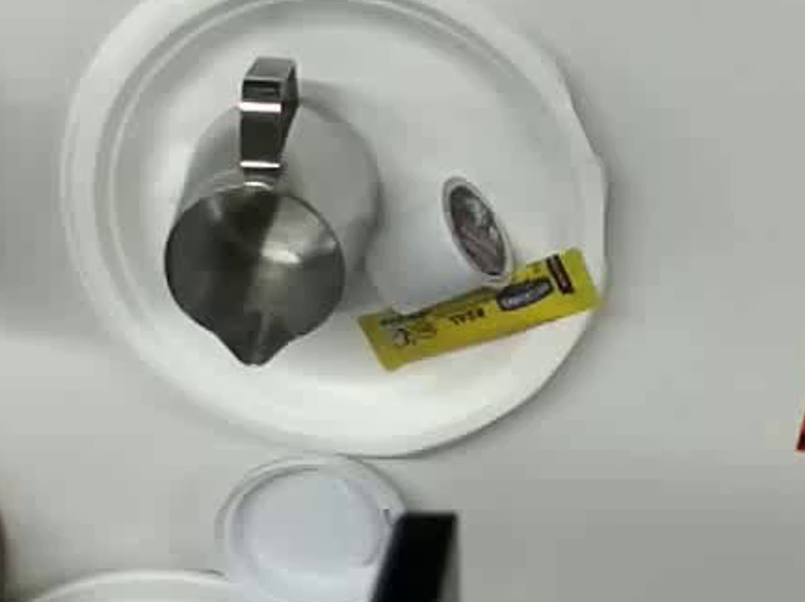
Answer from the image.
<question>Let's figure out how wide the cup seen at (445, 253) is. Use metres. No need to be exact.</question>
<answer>0.06 m</answer>
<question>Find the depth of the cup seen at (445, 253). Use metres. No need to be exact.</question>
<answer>0.55 m</answer>
